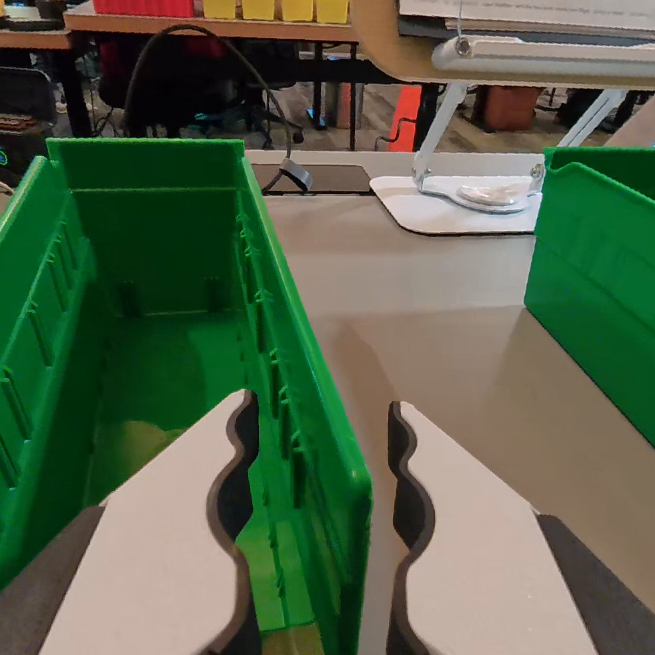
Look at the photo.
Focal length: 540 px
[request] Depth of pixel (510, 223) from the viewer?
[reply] roughly 55.5 centimetres
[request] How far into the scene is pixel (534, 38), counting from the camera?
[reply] roughly 46.3 centimetres
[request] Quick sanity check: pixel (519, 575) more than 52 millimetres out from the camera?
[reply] yes
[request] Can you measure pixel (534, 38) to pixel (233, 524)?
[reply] roughly 47.3 centimetres
